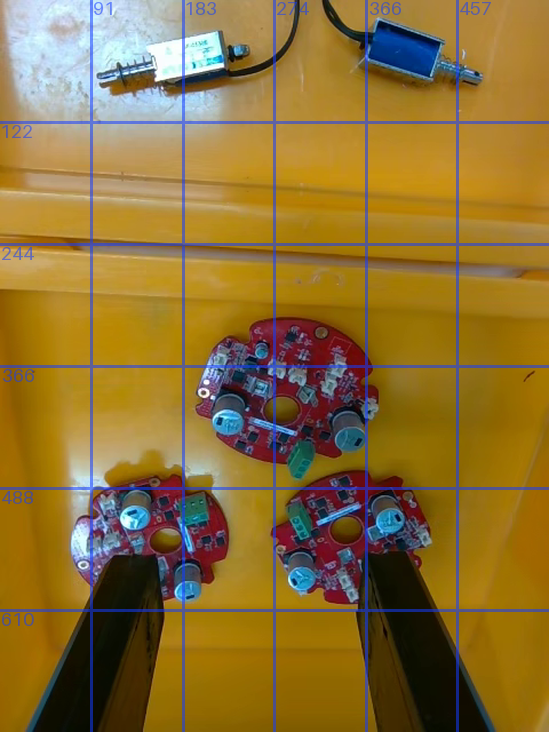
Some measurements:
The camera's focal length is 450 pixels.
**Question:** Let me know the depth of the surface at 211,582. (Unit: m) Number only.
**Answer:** 0.294

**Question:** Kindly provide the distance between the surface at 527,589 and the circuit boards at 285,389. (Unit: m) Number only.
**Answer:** 0.202

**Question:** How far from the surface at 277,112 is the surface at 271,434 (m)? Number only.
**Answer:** 0.159

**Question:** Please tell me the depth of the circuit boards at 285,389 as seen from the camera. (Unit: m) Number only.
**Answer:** 0.233

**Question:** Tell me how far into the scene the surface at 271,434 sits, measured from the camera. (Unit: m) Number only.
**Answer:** 0.248

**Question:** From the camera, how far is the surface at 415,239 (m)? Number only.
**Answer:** 0.155

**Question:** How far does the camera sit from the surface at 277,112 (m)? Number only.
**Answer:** 0.197

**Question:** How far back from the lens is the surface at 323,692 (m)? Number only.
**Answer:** 0.307

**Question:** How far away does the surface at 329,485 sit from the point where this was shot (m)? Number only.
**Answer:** 0.265

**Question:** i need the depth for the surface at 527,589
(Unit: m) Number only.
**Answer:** 0.274

